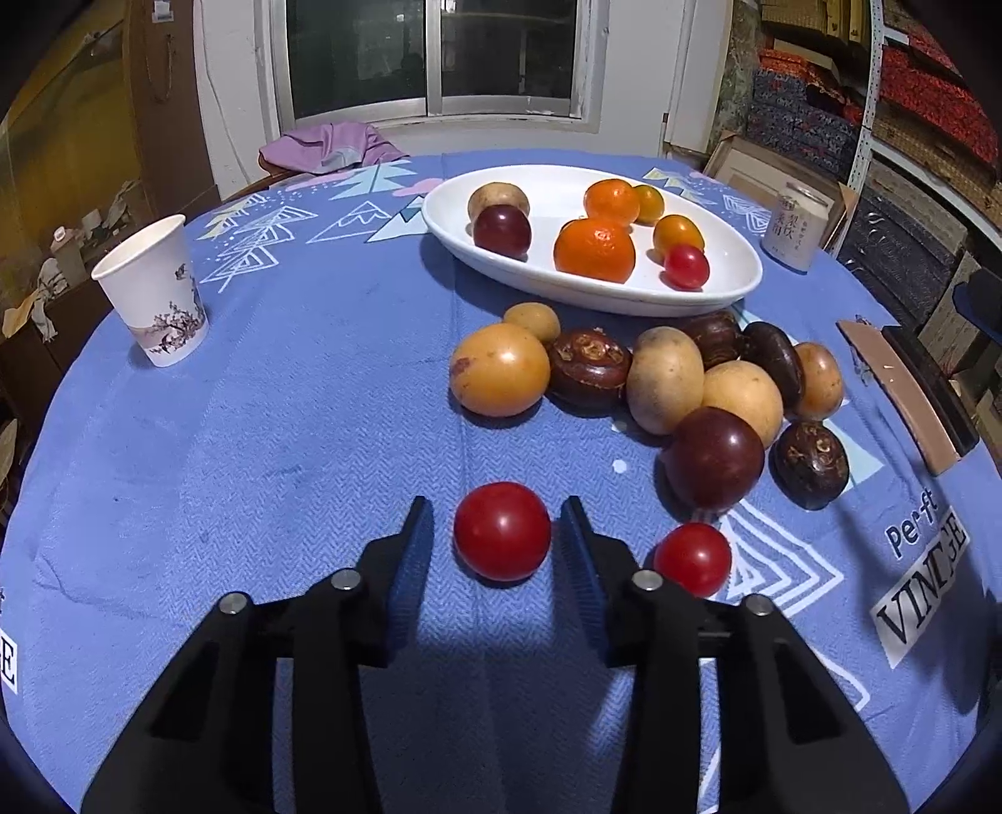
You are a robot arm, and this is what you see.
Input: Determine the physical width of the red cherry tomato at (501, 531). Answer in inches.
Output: 1.2
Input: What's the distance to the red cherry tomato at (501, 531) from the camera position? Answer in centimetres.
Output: 10.5
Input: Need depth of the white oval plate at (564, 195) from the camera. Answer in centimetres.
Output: 32.5
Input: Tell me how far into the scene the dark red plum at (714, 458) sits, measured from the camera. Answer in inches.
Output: 4.5
